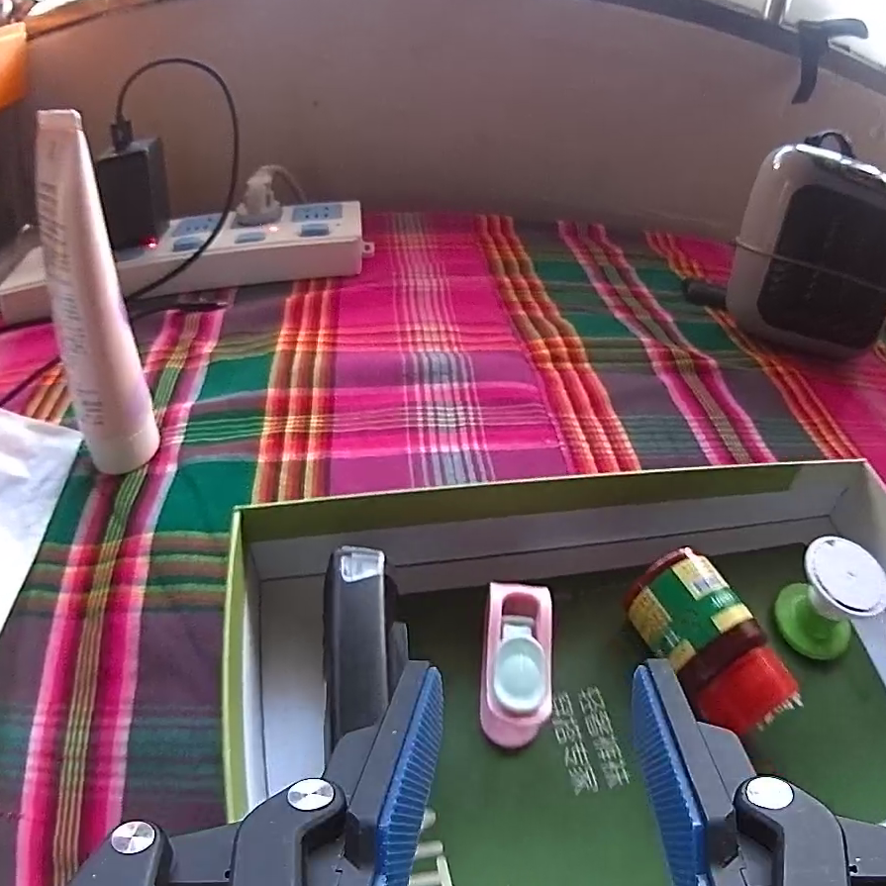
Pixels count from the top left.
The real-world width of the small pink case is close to 1.8 cm.
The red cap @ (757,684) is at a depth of 16.3 cm.
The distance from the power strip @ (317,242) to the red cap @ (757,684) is 32.8 cm.
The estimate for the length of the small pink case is 4.8 cm.
